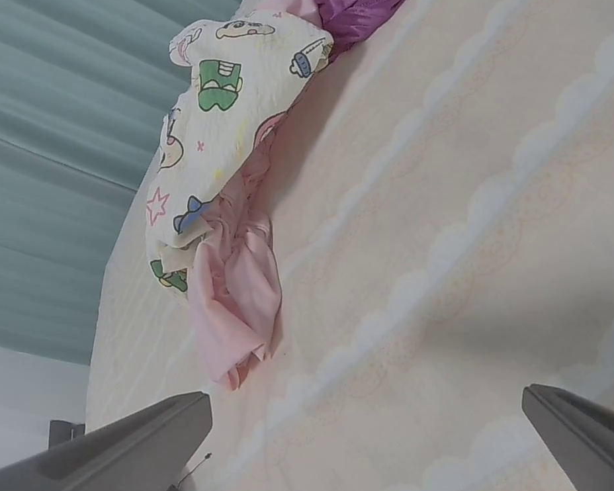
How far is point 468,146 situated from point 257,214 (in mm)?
193

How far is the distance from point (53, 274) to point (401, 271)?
231.2cm

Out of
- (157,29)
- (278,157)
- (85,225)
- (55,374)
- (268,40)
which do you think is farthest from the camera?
(55,374)

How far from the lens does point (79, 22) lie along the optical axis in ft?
3.611

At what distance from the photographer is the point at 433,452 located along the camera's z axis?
120 mm

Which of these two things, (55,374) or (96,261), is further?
(55,374)

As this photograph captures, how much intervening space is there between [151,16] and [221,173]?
1405 millimetres

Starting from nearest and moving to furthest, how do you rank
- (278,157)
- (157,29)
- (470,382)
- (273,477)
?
(470,382) < (273,477) < (278,157) < (157,29)

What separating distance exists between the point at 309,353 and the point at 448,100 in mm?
162

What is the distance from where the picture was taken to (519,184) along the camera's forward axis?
4.75 inches

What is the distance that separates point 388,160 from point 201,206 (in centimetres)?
13.2

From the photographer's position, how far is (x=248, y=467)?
0.218m

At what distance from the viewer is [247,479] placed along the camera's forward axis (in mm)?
215

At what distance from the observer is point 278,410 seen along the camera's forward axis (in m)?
0.206

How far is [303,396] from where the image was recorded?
0.191 meters

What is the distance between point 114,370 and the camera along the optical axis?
0.704 metres

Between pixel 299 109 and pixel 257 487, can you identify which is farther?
pixel 299 109

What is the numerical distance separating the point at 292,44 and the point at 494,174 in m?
0.179

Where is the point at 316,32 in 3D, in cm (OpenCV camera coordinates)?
(0.4, -15.9, 23.2)

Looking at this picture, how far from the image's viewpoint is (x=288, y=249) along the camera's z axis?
0.814 feet

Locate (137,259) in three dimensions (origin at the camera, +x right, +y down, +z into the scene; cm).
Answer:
(-40.9, 3.7, 79.8)

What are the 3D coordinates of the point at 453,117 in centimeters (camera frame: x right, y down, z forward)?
(7.4, -6.6, 15.8)

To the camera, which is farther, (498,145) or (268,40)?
(268,40)
